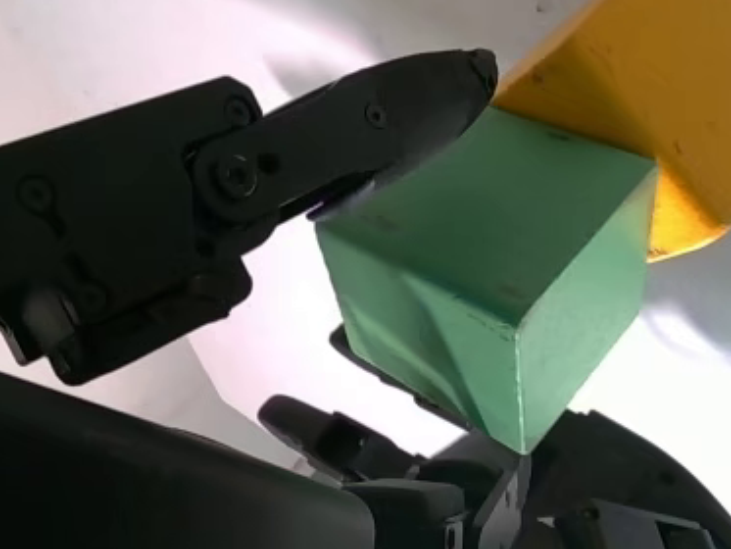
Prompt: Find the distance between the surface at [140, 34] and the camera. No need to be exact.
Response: 19 in

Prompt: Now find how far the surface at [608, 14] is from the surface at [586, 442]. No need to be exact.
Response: 8 in

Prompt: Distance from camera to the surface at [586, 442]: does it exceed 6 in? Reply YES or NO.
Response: YES

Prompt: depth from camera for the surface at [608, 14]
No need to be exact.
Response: 6 in

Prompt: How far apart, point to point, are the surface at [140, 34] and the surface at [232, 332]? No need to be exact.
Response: 14 in

